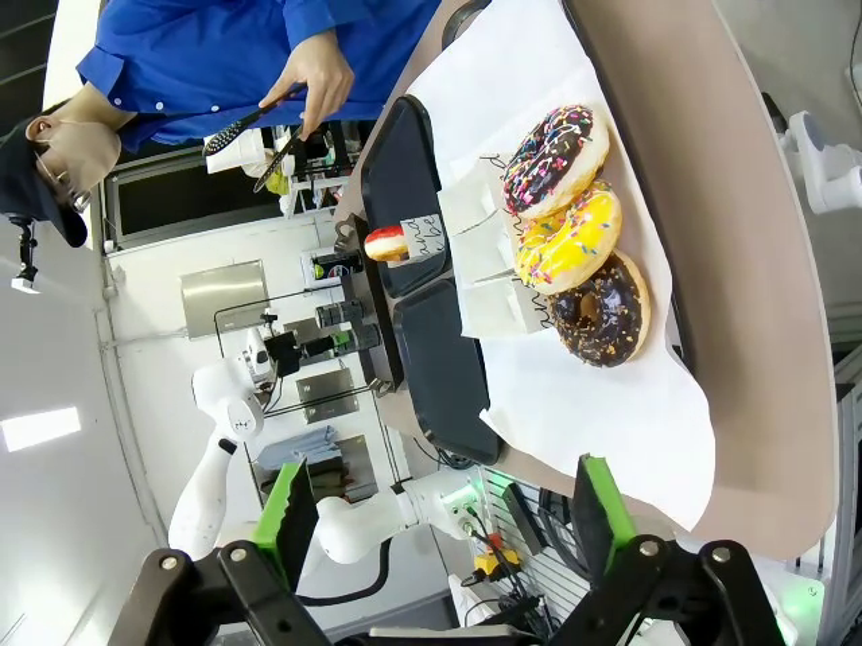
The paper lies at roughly 36.1 cm from the camera.
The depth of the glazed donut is 64.6 cm.
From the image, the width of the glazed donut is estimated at 4.8 cm.
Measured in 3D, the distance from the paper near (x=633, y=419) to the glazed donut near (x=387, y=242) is 40.4 cm.
